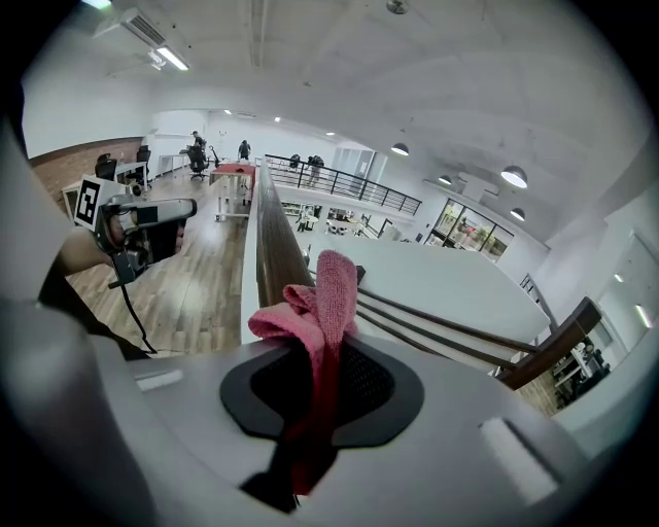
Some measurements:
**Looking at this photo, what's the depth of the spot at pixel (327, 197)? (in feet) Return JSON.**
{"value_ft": 16.1}

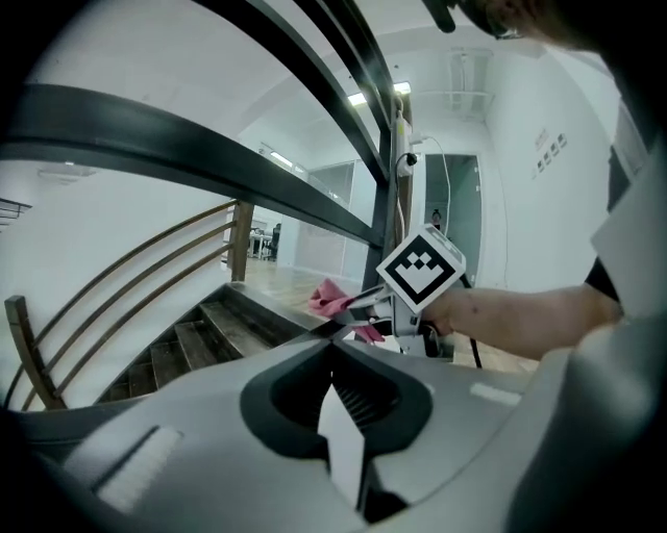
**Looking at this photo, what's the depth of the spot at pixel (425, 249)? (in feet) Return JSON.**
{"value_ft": 0.5}

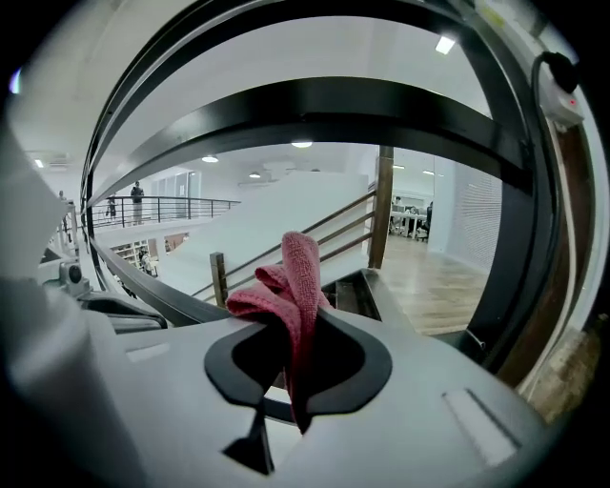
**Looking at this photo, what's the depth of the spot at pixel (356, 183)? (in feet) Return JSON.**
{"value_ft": 4.1}

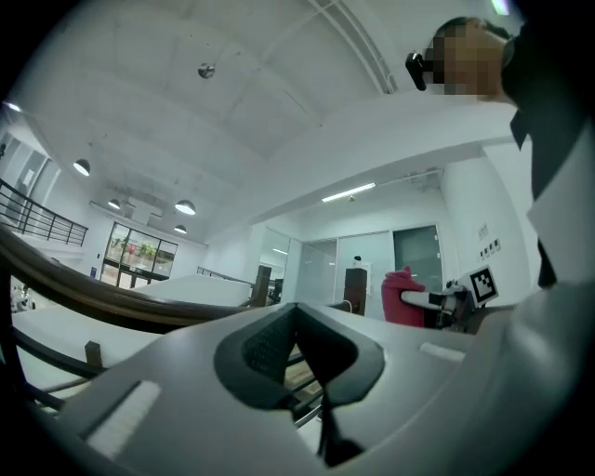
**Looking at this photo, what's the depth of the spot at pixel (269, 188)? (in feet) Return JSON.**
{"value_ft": 7.5}

